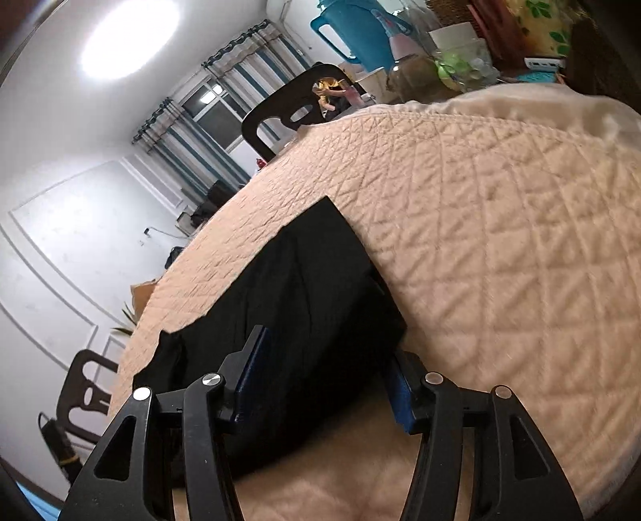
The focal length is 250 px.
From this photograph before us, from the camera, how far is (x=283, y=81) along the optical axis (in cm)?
336.0

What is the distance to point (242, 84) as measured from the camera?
10.614 ft

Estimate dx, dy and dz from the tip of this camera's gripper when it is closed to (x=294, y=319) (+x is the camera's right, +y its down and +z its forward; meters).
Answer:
(-0.016, -0.005, 0.020)

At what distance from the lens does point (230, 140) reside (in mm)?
3782

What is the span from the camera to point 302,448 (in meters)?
0.109

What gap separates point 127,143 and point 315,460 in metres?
5.033

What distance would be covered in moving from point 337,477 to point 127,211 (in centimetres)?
332.7

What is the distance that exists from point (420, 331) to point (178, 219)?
12.679ft

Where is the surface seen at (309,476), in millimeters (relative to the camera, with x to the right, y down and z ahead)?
(-5, 109, 96)

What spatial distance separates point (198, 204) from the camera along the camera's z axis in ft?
13.483

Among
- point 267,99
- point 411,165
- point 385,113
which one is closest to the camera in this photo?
point 411,165

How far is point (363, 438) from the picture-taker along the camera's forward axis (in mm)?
97

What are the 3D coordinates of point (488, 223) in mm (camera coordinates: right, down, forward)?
(103, -28, 122)

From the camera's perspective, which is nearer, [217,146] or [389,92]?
[389,92]

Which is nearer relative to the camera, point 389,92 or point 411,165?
point 411,165

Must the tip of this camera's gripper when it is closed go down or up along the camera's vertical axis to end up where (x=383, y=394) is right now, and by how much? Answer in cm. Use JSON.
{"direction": "down", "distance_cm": 2.5}

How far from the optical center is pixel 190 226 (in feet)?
11.144

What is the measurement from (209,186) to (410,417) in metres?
4.703

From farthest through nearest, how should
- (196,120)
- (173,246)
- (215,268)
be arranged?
1. (196,120)
2. (173,246)
3. (215,268)

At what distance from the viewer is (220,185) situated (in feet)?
12.579

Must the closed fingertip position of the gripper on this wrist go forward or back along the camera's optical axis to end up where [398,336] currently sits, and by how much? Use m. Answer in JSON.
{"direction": "back", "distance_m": 0.021}

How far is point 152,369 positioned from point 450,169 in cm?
42.1

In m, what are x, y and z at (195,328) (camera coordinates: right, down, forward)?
(-0.146, 0.071, 0.260)

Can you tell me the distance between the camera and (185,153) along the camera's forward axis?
360.3 centimetres

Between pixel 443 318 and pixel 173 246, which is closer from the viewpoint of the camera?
pixel 443 318

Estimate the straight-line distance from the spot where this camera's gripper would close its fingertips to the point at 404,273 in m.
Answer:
0.063

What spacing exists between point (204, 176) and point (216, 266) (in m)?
4.342
